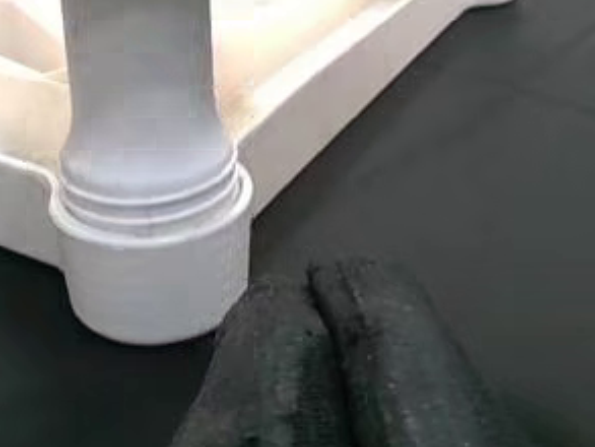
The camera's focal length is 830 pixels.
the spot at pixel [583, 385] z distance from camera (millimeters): 230
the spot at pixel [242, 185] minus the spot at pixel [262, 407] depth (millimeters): 172
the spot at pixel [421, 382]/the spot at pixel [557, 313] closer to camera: spot at pixel [421, 382]
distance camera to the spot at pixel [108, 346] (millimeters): 233
